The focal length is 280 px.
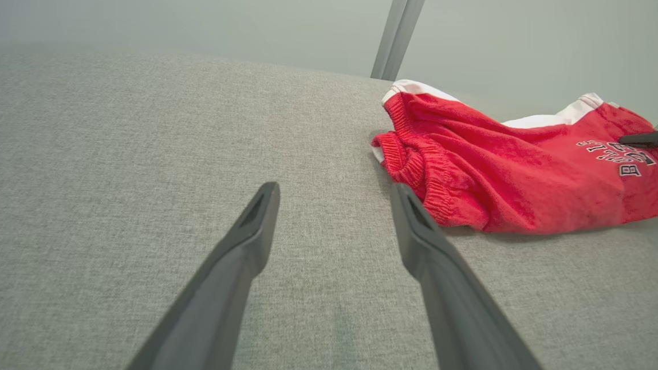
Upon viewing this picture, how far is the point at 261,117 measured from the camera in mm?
259

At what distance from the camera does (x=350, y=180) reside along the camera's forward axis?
0.22 metres

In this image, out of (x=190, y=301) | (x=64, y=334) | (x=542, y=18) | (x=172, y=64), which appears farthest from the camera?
(x=542, y=18)

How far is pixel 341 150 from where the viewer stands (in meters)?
0.24

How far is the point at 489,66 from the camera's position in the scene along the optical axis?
73.6cm

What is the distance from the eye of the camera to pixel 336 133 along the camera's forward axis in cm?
26.2

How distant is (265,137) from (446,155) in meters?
0.15

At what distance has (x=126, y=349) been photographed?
12.1 cm

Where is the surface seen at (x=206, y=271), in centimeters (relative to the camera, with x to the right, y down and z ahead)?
(-3.1, 2.2, 7.0)

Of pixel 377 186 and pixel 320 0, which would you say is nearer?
pixel 377 186

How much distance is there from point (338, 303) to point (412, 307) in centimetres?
4.4

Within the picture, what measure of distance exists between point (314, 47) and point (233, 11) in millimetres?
193

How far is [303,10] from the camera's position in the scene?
1.952ft

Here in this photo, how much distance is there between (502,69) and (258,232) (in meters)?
0.89

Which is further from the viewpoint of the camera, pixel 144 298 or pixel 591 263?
pixel 591 263

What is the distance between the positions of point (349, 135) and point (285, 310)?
0.17 m

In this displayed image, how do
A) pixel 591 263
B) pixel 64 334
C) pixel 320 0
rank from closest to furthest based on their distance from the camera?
1. pixel 64 334
2. pixel 591 263
3. pixel 320 0

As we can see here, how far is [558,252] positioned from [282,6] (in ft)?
2.10

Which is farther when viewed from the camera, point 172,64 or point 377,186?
point 172,64

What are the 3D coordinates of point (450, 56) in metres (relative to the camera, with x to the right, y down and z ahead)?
(0.316, -0.333, 0.712)

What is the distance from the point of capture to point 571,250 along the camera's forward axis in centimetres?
21.7

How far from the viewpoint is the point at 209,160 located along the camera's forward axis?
8.12 inches

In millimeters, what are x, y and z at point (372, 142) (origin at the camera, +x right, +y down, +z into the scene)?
(38, -37, 239)
